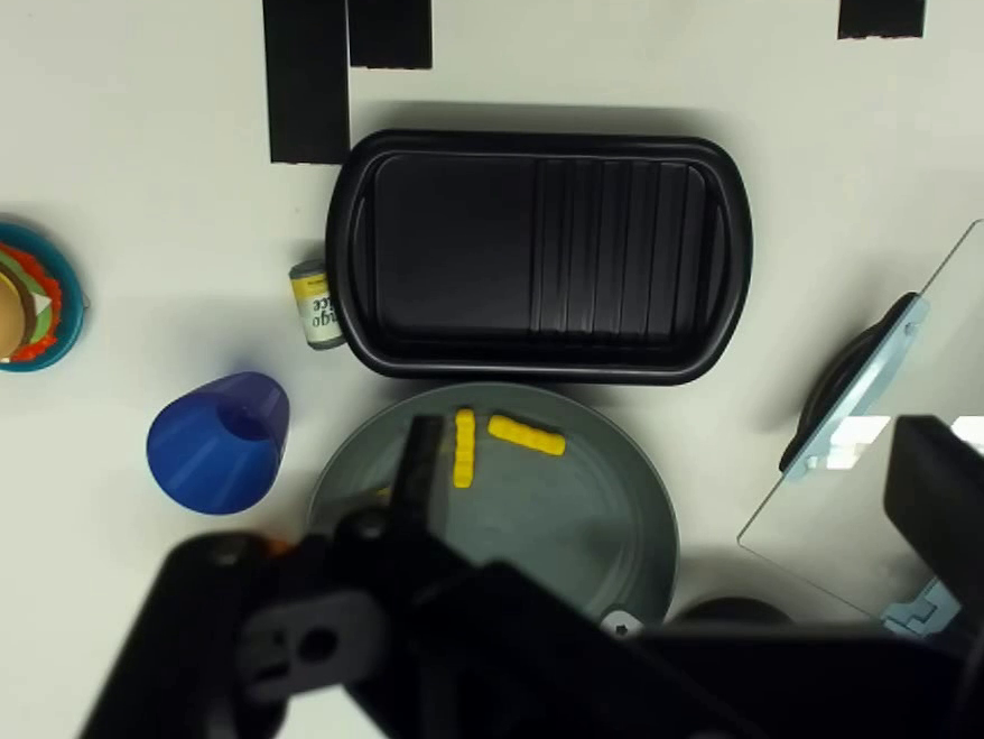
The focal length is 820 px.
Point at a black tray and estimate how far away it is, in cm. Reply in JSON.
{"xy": [539, 252], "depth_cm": 53.0}
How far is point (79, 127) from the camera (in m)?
0.517
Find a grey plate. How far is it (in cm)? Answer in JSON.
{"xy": [564, 513], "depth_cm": 58.1}
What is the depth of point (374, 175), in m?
0.513
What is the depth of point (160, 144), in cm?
51.9
